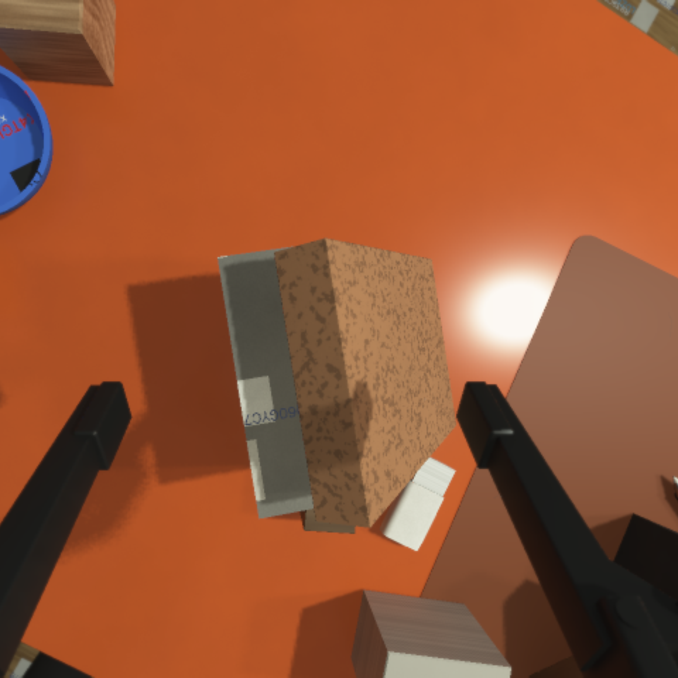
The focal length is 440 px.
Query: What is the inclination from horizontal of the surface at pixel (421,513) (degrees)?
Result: 0
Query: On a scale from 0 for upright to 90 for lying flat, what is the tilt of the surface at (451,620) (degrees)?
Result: 0
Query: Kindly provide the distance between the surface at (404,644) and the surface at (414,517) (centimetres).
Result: 6.3
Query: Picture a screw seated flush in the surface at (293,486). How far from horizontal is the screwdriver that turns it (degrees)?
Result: 90
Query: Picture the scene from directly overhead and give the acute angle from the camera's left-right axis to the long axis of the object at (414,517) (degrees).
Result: 63
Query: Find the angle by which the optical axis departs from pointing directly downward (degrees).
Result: 10
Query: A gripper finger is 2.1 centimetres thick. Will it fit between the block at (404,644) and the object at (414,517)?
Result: yes
